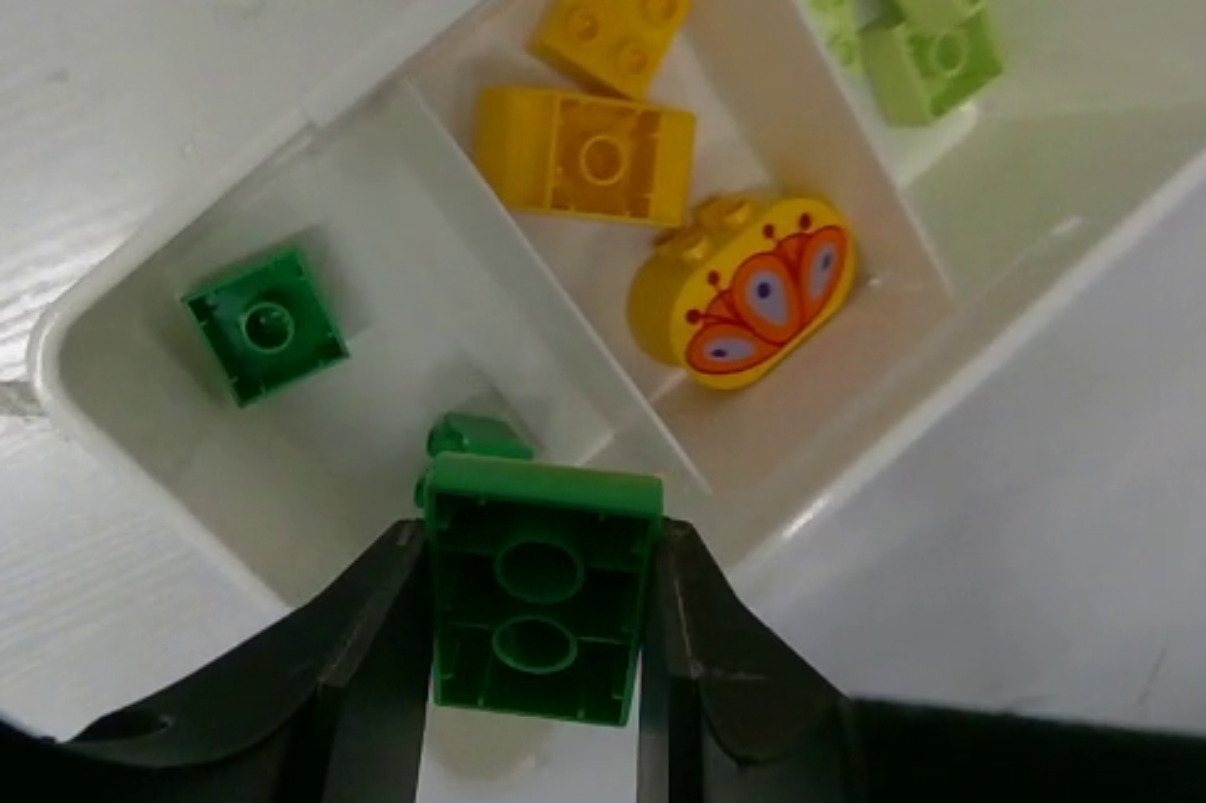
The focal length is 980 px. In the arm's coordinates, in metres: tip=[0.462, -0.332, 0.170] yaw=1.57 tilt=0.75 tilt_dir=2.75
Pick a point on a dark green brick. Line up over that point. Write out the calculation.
Dark green brick: pixel (536, 623)
Going straight down, the gripper lands at: (515, 546)
Error right in the image ≈ 0.000 m
Error up in the image ≈ -0.009 m
Image right, in the arm's axes = (cos(yaw), sin(yaw)) = (cos(1.57), sin(1.57)) = (0.001, 1.000)
Image up, in the arm's axes = (-sin(yaw), cos(yaw)) = (-1.000, 0.001)
Move = error right · image right + error up · image up = 0.000 · (0.001, 1.000) + (-0.009) · (-1.000, 0.001) = (0.009, 0.000) m
New position = tip + move = (0.462, -0.332) + (0.009, 0.000) = (0.471, -0.332) m
Distance to move = √(0.009² + 0.000²) = 0.009 m
Already lined up (within 0.02 m)? 0.009 < 0.02, so yes
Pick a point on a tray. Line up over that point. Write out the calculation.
Tray: pixel (189, 462)
Going straight down, the gripper lands at: (515, 546)
Error right in the image ≈ -0.048 m
Error up in the image ≈ 0.004 m
Image right, in the arm's axes = (cos(yaw), sin(yaw)) = (cos(1.57), sin(1.57)) = (0.001, 1.000)
Image up, in the arm's axes = (-sin(yaw), cos(yaw)) = (-1.000, 0.001)
Move = error right · image right + error up · image up = -0.048 · (0.001, 1.000) + 0.004 · (-1.000, 0.001) = (-0.004, -0.048) m
New position = tip + move = (0.462, -0.332) + (-0.004, -0.048) = (0.458, -0.380) m
Distance to move = √((-0.004)² + (-0.048)²) = 0.048 m
Already lined up (within 0.02 m)? 0.048 ≥ 0.02, so no
